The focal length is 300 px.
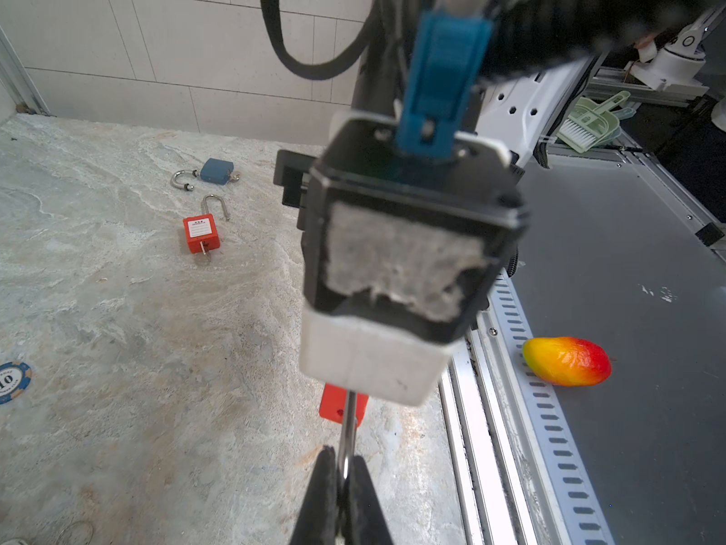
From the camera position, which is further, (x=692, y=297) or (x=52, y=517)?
(x=692, y=297)

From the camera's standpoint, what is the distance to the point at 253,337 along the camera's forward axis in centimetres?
33.4

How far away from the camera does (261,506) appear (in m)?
0.242

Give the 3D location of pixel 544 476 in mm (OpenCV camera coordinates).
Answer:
(172, 182, 299)

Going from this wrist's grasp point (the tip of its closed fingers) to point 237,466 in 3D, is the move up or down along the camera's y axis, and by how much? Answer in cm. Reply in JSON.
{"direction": "down", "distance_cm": 10.7}

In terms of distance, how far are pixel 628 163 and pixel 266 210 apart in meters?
0.777

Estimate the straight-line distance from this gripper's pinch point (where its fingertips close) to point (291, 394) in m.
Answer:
0.230

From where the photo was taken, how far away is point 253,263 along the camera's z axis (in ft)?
1.309

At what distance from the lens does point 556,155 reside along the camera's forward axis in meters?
0.707

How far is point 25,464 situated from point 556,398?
20.36 inches

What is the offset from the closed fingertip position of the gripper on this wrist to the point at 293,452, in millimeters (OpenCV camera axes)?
(-55, 101, 181)

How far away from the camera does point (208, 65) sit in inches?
21.78

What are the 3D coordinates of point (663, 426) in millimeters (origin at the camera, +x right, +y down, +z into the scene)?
(323, 156, 355)

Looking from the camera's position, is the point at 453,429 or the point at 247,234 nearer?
the point at 453,429

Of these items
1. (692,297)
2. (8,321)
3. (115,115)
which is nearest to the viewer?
(8,321)

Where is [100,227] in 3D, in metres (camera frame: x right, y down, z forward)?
(-0.363, -0.058, 0.390)

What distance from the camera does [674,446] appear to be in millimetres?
343

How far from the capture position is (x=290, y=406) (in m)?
0.296

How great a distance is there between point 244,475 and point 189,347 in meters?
0.139

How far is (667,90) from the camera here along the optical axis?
98.3cm

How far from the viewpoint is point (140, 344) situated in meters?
0.305

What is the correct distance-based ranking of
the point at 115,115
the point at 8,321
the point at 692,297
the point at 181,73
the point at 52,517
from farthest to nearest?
the point at 115,115 > the point at 181,73 > the point at 692,297 > the point at 8,321 > the point at 52,517

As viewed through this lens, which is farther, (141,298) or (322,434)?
(141,298)

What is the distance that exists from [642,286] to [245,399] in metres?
0.570

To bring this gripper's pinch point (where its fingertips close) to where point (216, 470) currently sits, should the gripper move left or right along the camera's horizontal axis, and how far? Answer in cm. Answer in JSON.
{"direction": "left", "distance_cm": 12.0}

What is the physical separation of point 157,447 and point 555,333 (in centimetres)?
46.2

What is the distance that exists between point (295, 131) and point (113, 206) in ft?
1.216
